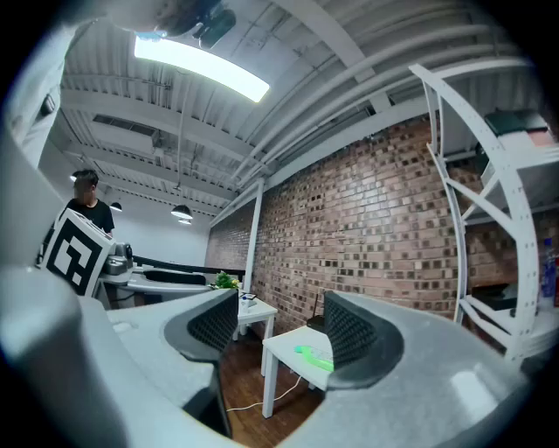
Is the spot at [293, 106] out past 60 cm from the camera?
yes
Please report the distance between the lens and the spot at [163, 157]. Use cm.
213.5 cm
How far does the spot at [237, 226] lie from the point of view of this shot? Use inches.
119.3 in
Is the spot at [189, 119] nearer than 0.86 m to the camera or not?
no
